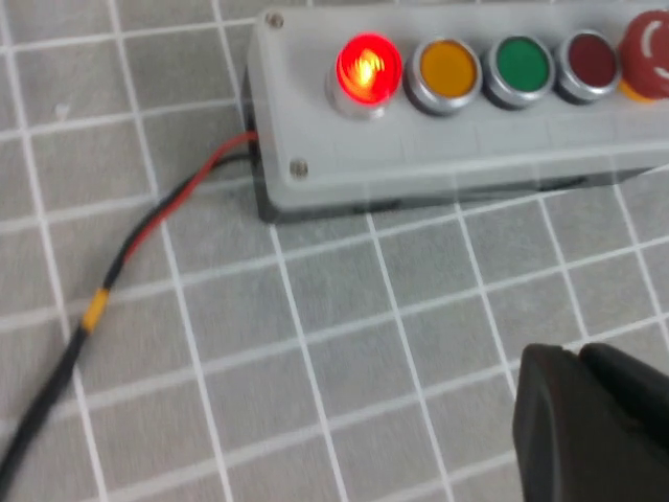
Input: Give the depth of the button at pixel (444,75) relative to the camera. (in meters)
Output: 0.245 meters
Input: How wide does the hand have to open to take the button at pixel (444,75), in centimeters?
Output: 2.9 centimeters
